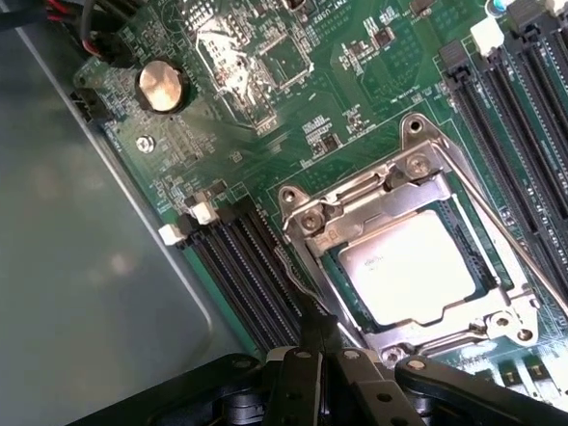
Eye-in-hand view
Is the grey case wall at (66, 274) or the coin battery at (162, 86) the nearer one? grey case wall
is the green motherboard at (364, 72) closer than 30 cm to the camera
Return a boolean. true
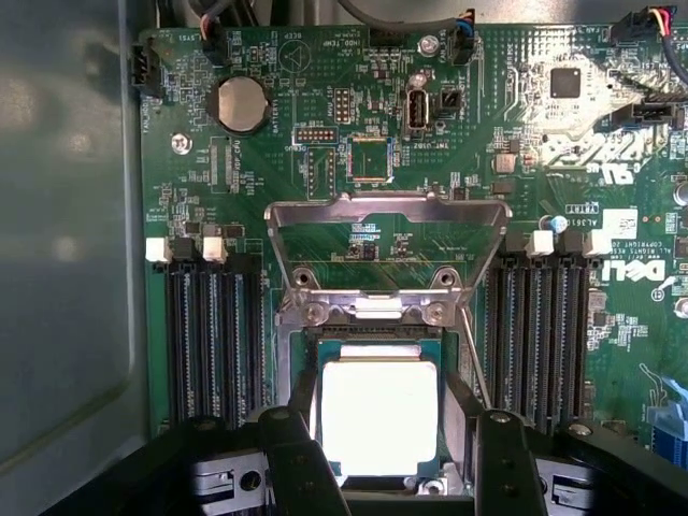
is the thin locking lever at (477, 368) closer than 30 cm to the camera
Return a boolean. true
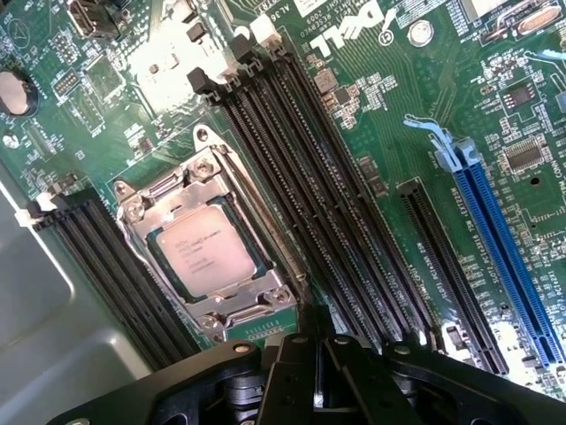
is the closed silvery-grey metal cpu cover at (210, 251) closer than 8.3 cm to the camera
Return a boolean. false
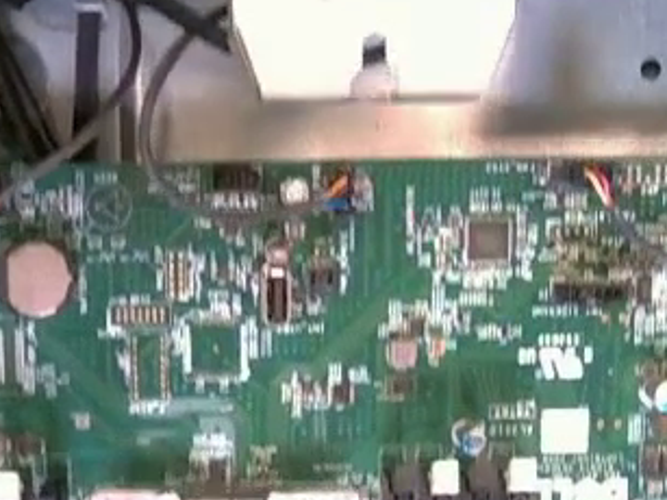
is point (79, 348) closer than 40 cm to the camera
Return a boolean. true
